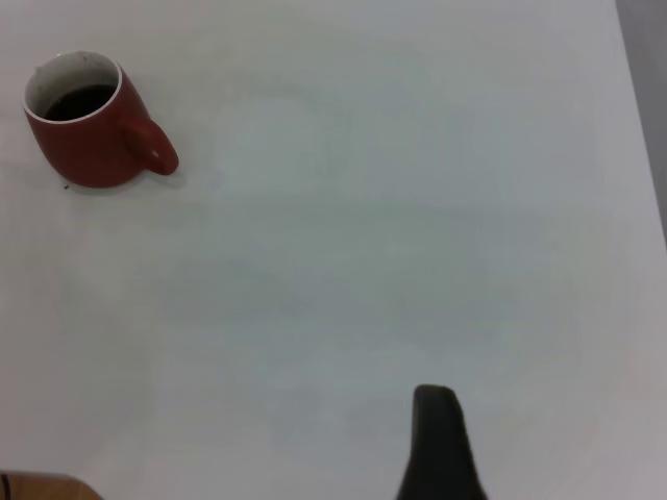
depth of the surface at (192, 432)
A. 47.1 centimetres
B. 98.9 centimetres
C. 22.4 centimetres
A. 47.1 centimetres
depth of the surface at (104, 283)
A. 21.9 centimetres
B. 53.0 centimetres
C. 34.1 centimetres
B. 53.0 centimetres
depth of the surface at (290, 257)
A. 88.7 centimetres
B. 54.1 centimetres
B. 54.1 centimetres
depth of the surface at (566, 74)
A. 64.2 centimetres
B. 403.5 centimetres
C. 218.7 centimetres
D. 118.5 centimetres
A. 64.2 centimetres
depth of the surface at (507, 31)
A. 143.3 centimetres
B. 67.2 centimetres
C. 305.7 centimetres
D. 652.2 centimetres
B. 67.2 centimetres
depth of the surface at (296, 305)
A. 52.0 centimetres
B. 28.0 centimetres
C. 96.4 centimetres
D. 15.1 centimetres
A. 52.0 centimetres
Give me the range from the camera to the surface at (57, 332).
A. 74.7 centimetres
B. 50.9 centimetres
B. 50.9 centimetres
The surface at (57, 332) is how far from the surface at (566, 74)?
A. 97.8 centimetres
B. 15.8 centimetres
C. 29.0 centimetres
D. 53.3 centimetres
D. 53.3 centimetres
